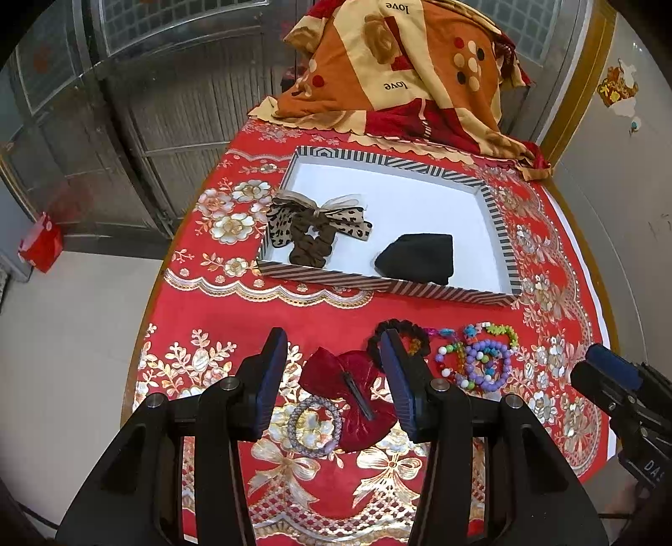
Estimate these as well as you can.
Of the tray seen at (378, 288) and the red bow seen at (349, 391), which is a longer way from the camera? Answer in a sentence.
Between the tray seen at (378, 288) and the red bow seen at (349, 391), the one lying at greater depth is the tray.
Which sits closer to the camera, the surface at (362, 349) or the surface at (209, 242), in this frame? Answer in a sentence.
In this photo, of the surface at (362, 349) and the surface at (209, 242), the one closer to the camera is the surface at (362, 349).
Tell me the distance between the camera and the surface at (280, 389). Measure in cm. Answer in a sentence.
The picture puts the surface at (280, 389) at a depth of 24.0 cm.
